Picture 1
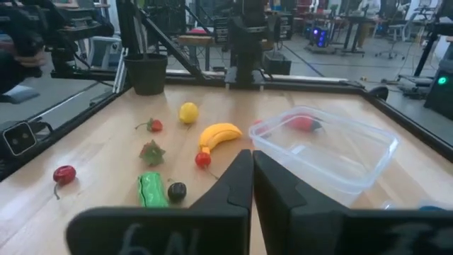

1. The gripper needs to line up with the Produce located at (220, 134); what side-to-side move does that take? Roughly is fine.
2 cm to the left.
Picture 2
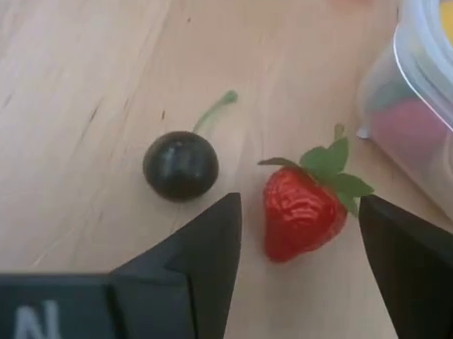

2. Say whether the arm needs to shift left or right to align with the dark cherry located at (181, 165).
Left.
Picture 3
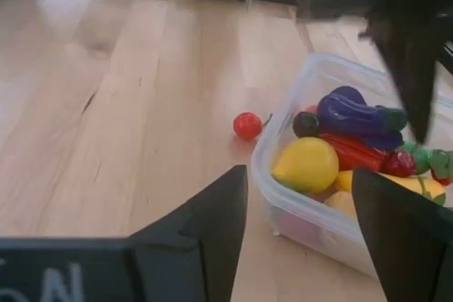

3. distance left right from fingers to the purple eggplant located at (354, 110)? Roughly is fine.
6 cm to the right.
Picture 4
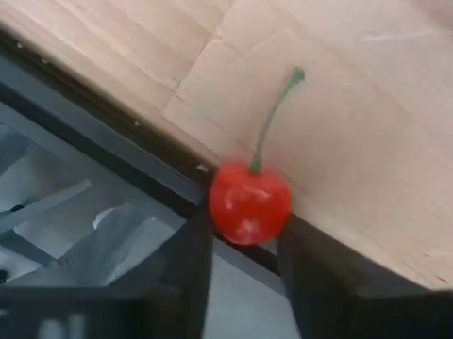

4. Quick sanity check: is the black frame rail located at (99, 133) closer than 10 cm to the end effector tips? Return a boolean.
True
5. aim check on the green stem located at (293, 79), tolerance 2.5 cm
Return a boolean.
False
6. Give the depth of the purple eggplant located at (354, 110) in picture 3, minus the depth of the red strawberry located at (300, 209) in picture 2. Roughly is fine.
13 cm.
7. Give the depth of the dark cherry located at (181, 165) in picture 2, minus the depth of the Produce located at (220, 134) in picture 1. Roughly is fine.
-32 cm.
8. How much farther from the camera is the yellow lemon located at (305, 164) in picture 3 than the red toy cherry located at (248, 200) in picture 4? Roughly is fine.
12 cm.
